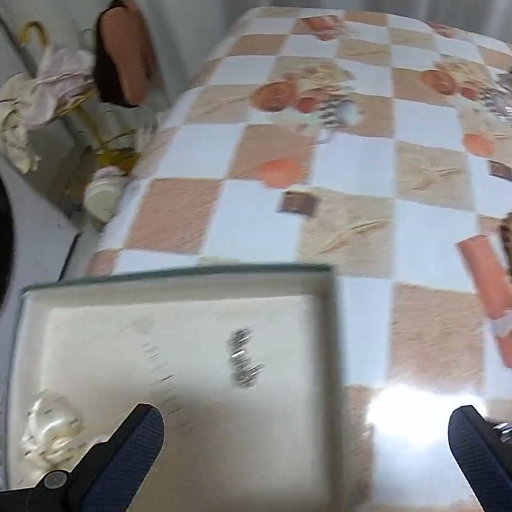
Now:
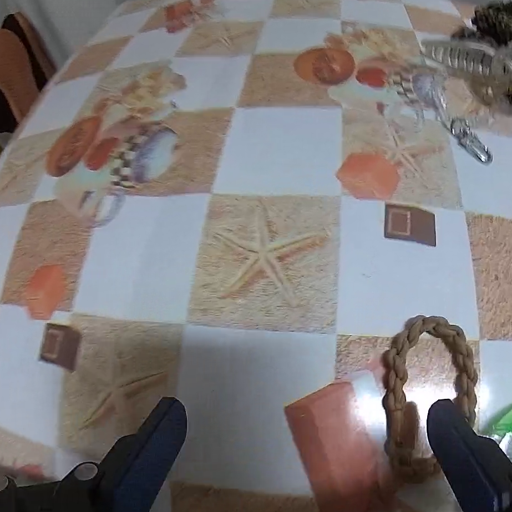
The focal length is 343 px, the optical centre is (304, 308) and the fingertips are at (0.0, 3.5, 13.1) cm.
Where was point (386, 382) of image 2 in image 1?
[504, 238]
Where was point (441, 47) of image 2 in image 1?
[506, 79]
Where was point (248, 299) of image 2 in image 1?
[427, 191]
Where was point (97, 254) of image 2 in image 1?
[323, 157]
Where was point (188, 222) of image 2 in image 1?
[383, 151]
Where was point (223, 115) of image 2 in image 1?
[386, 100]
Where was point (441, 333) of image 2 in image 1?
out of view
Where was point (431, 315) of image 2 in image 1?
out of view
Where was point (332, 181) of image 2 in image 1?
[459, 145]
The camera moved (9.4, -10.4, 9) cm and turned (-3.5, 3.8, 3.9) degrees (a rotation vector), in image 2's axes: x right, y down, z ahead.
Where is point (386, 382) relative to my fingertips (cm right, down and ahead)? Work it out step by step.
Same point in image 1: (504, 238)
Lens distortion: too large to triangulate
Depth by eye ~ 13.3 cm
Right of the camera ~ 3.3 cm
Down from the camera ~ 3.0 cm
From the fingertips = (right, down, depth) - fingertips = (3.3, 3.0, 13.3) - (0.0, 3.5, 13.1) = (3.3, -0.5, 0.2) cm
Between the fingers? maybe
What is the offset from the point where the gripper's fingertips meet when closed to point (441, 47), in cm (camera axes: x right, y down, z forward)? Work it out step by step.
Same point in image 1: (506, 79)
Lens distortion: too large to triangulate
Depth by eye ~ 17.4 cm
Right of the camera ~ 9.6 cm
Down from the camera ~ -18.3 cm
From the fingertips = (right, down, depth) - fingertips = (9.6, -18.3, 17.4) - (0.0, 3.5, 13.1) = (9.6, -21.8, 4.3) cm
Between the fingers? no
